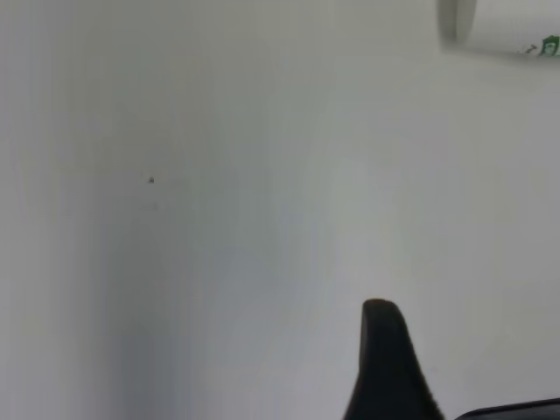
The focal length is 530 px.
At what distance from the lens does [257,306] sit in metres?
0.437

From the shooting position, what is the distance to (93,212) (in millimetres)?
430

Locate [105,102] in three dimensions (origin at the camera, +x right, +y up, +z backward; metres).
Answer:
(-0.144, 0.091, -0.430)

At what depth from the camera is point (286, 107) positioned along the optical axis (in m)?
0.437

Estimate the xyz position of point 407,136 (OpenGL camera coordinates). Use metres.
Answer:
(0.100, 0.066, -0.442)

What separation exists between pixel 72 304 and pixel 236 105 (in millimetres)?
207

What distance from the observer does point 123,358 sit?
432mm

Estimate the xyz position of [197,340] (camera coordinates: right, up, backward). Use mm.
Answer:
(-72, -101, -435)

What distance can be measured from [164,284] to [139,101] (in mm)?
149

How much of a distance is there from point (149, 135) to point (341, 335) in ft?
0.741

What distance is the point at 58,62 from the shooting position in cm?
42.9

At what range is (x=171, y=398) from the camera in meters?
0.435

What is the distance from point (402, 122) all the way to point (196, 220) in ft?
0.615

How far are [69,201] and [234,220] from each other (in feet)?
0.429

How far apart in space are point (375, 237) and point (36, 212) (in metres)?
0.273

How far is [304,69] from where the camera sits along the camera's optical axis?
1.437 feet

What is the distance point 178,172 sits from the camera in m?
0.433

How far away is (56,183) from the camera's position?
0.429 meters
